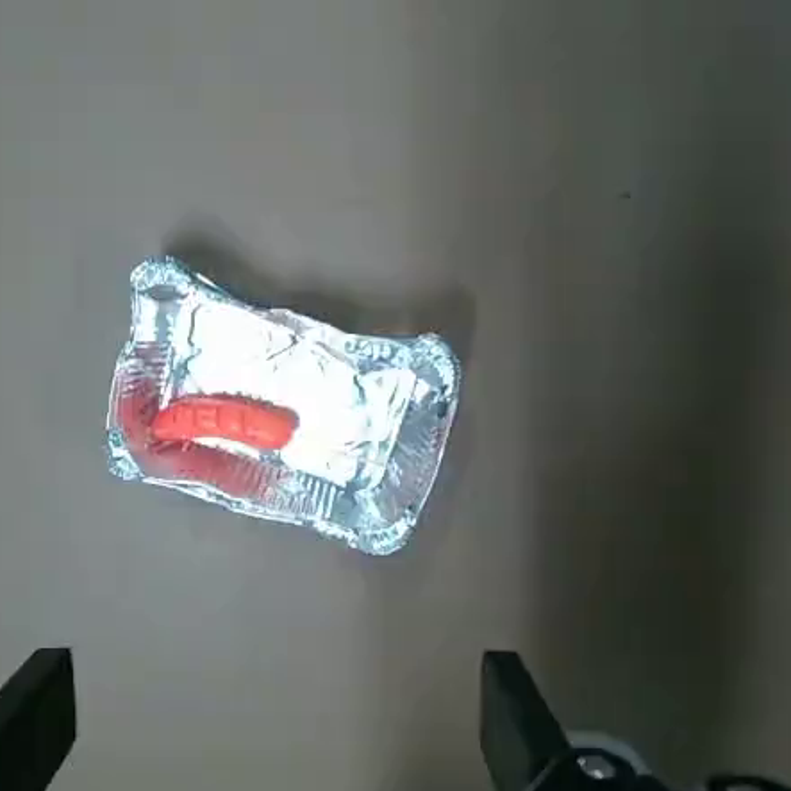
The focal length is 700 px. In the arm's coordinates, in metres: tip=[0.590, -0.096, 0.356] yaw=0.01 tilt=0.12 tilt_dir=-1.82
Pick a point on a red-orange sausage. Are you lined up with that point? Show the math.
Red-orange sausage: pixel (215, 424)
Where the gripper would land: (329, 393)
Error right in the picture ~ -0.082 m
Error up in the picture ~ -0.022 m
Picture right, in the arm's axes = (cos(yaw), sin(yaw)) = (cos(0.01), sin(0.01)) = (1.000, 0.010)
Picture up, in the arm's axes = (-sin(yaw), cos(yaw)) = (-0.010, 1.000)
Move = error right * picture right + error up * picture up = -0.082 * (1.000, 0.010) + (-0.022) * (-0.010, 1.000) = (-0.082, -0.023) m
Target = tip + move = (0.590, -0.096) + (-0.082, -0.023) = (0.508, -0.119) m
Distance to move = sqrt((-0.082)**2 + (-0.023)**2) = 0.085 m
Lined up (within 0.02 m)? 0.085 >= 0.02, so no
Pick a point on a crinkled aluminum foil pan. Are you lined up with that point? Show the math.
Crinkled aluminum foil pan: pixel (350, 384)
Where the gripper would land: (329, 393)
Error right in the picture ~ 0.015 m
Error up in the picture ~ 0.008 m
Picture right, in the arm's axes = (cos(yaw), sin(yaw)) = (cos(0.01), sin(0.01)) = (1.000, 0.010)
Picture up, in the arm's axes = (-sin(yaw), cos(yaw)) = (-0.010, 1.000)
Move = error right * picture right + error up * picture up = 0.015 * (1.000, 0.010) + 0.008 * (-0.010, 1.000) = (0.015, 0.008) m
Target = tip + move = (0.590, -0.096) + (0.015, 0.008) = (0.605, -0.088) m
Distance to move = sqrt(0.015**2 + 0.008**2) = 0.017 m
Lined up (within 0.02 m)? 0.017 < 0.02, so yes
